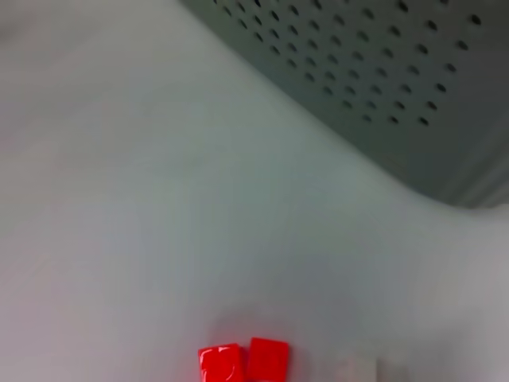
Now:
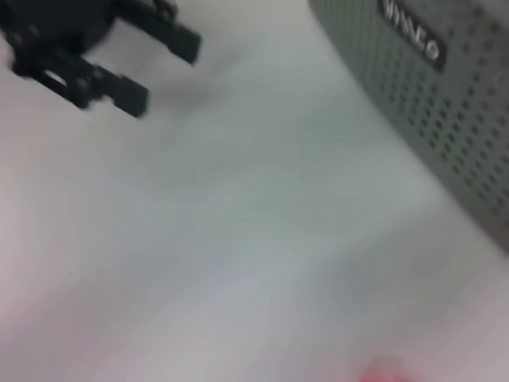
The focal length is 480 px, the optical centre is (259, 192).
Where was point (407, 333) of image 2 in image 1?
[255, 276]
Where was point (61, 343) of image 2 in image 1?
out of view
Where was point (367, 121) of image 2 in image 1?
[175, 24]
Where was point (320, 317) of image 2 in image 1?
[142, 283]
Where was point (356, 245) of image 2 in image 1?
[180, 180]
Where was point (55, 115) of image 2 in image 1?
out of view
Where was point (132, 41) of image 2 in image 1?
out of view
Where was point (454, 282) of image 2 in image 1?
[303, 200]
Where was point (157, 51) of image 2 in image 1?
out of view
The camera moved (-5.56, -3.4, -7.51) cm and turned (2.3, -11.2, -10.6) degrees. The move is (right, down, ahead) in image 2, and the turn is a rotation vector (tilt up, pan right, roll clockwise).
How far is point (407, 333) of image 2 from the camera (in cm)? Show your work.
In image 1: (255, 276)
Lens distortion: small
Without the rotation = (255, 276) rotated by (-2.3, 11.2, 10.6) degrees = (332, 304)
Disparity in x = 332 − 407 = -75 px
Pixels from centre = 332 − 259 = 73 px
Depth = (focal length × move right − pixels from centre × move ahead) ÷ disparity = (480 × (-5.56) − 73 × (-7.51)) ÷ (-75) = (-2668.8 − (-548.23)) ÷ (-75) = -2120.57 ÷ (-75) = 28.3 cm
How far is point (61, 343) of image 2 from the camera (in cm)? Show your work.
In image 1: out of view, so can't triangulate
Depth ≈ 32.3 cm
